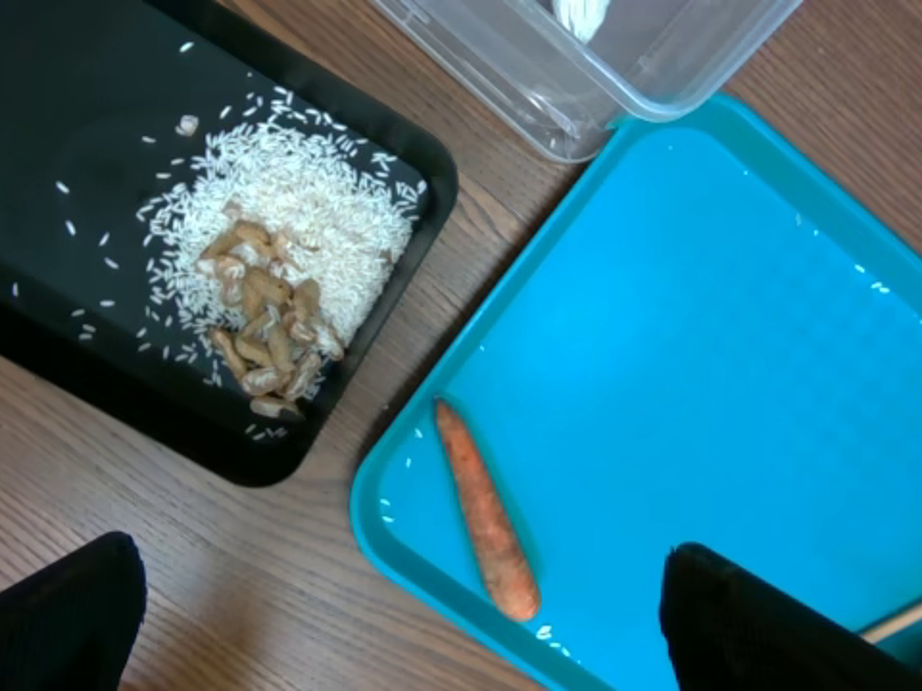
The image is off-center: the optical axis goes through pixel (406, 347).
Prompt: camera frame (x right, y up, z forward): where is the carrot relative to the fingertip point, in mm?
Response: (54, -85, 227)

